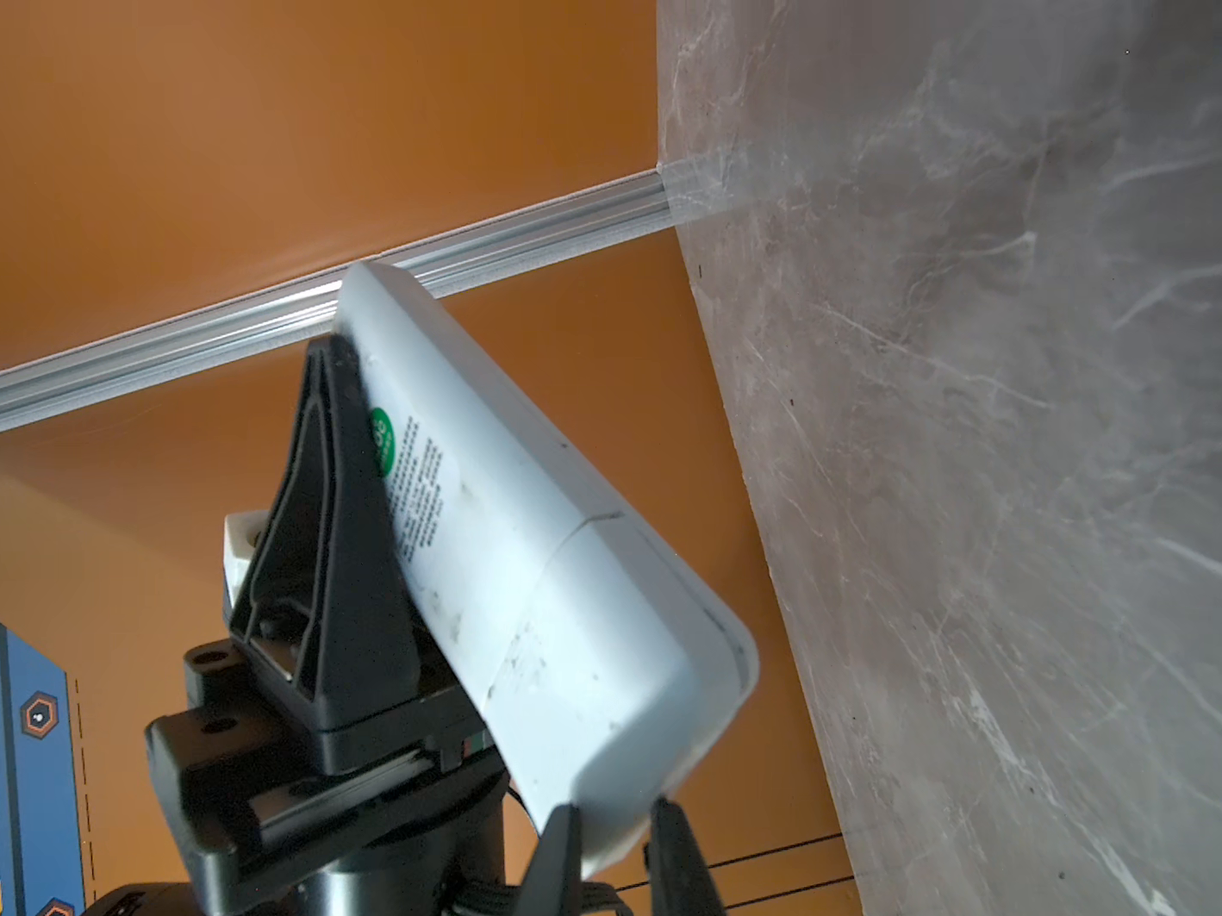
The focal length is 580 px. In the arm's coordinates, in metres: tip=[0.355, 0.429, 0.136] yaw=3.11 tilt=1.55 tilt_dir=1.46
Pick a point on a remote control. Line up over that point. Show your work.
Remote control: pixel (522, 554)
Where the gripper would land: (610, 831)
Gap right in the picture ≈ -0.039 m
Gap up in the picture ≈ -0.021 m (measured in the arm's xy plane; from this camera angle, the point appears above the landing spot)
Picture right, in the arm's axes = (cos(yaw), sin(yaw)) = (cos(3.11), sin(3.11)) = (-1.000, 0.032)
Picture up, in the arm's axes = (-sin(yaw), cos(yaw)) = (-0.032, -1.000)
Move = gap right · picture right + gap up · picture up = -0.039 · (-1.000, 0.032) + (-0.021) · (-0.032, -1.000) = (0.040, 0.020) m
Target = tip + move = (0.355, 0.429) + (0.040, 0.020) = (0.395, 0.449) m
Length of the move = √(0.040² + 0.020²) = 0.045 m
Already lined up (within 0.02 m)? 0.045 ≥ 0.02, so no
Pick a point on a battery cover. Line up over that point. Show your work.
Battery cover: pixel (613, 662)
Where the gripper would land: (610, 831)
Gap right in the picture ≈ -0.026 m
Gap up in the picture ≈ -0.005 m (measured in the arm's xy plane; from this camera angle, the point appears above the landing spot)
Picture right, in the arm's axes = (cos(yaw), sin(yaw)) = (cos(3.11), sin(3.11)) = (-1.000, 0.032)
Picture up, in the arm's axes = (-sin(yaw), cos(yaw)) = (-0.032, -1.000)
Move = gap right · picture right + gap up · picture up = -0.026 · (-1.000, 0.032) + (-0.005) · (-0.032, -1.000) = (0.026, 0.004) m
Target = tip + move = (0.355, 0.429) + (0.026, 0.004) = (0.381, 0.433) m
Length of the move = √(0.026² + 0.004²) = 0.026 m
Already lined up (within 0.02 m)? 0.026 ≥ 0.02, so no
